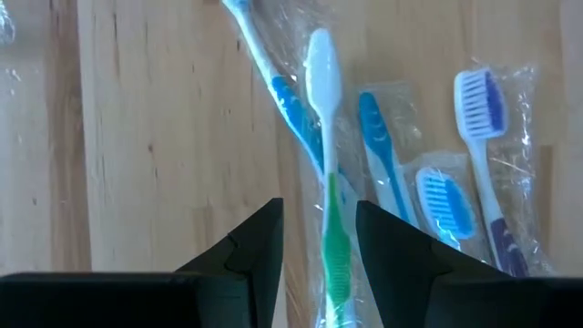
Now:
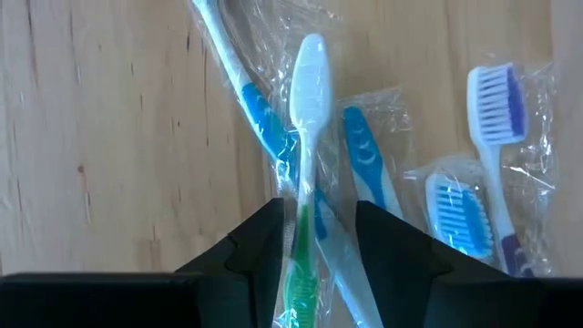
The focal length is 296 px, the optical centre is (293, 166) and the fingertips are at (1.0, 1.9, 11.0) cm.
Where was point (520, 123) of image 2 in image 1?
[500, 120]
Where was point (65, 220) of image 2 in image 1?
[137, 190]
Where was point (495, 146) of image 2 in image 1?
[479, 140]
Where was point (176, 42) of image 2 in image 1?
[229, 45]
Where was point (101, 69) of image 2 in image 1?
[168, 69]
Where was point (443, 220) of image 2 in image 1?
[430, 206]
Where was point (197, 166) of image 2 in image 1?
[243, 147]
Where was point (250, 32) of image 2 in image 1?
[276, 32]
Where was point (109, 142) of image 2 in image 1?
[173, 127]
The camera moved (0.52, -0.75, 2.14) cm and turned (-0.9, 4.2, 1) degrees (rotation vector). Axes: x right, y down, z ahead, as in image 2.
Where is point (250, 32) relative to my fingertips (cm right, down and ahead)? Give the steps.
Match in image 1: (276, 32)
Lens distortion: small
With the camera's turn undone = (276, 32) rotated by (0.9, -4.2, -1) degrees = (251, 26)
Disparity in y = 26 - 32 = -6 px, too small to triangulate
Depth by eye ~ 11.1 cm
Right of the camera = (x - centre x) * depth / focal length = (250 - 293) * 11.1 / 296 = -1.6 cm
Down from the camera = (y - centre y) * depth / focal length = (32 - 166) * 11.1 / 296 = -5.0 cm
From the fingertips = (right, down, depth) - fingertips = (-1.6, -5.0, 11.1) - (1.0, 1.9, 11.0) = (-2.6, -6.9, 0.1) cm
Would closing now pinch that exact spot? no
